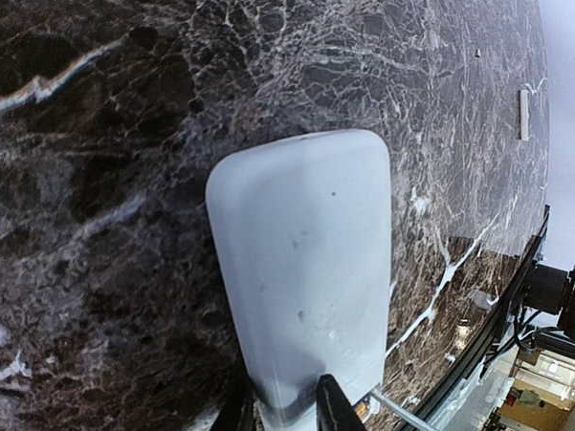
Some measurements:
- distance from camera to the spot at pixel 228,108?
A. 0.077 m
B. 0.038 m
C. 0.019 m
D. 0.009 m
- A. 0.077 m
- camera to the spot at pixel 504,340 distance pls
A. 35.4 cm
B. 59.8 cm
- A. 35.4 cm
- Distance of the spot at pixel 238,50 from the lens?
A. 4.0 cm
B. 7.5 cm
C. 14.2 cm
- B. 7.5 cm
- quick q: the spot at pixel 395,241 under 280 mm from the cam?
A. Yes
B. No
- A. Yes
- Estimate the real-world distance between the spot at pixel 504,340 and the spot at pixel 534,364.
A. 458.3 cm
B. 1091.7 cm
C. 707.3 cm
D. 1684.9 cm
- A. 458.3 cm
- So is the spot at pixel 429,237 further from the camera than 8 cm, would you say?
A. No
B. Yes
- B. Yes
